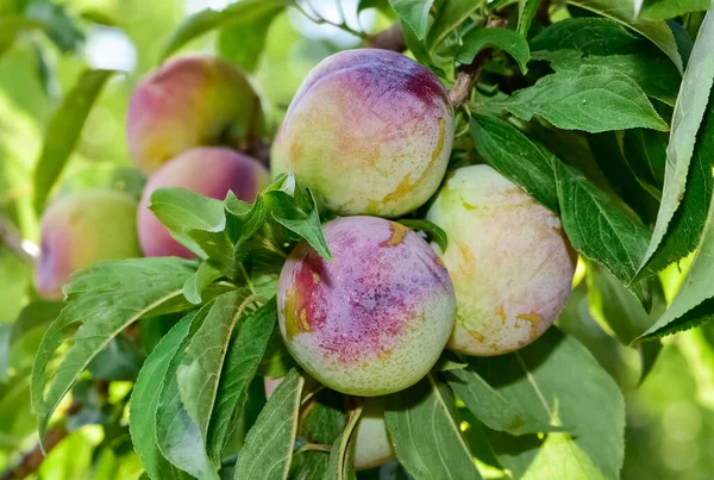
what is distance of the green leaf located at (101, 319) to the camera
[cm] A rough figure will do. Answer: roughly 32cm
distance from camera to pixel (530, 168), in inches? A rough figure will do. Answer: roughly 12in
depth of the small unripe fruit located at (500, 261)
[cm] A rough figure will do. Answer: roughly 31cm
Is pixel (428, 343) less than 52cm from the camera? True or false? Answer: true
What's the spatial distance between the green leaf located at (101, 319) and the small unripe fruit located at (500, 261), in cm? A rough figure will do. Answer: roughly 11cm
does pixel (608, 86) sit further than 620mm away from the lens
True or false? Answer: false
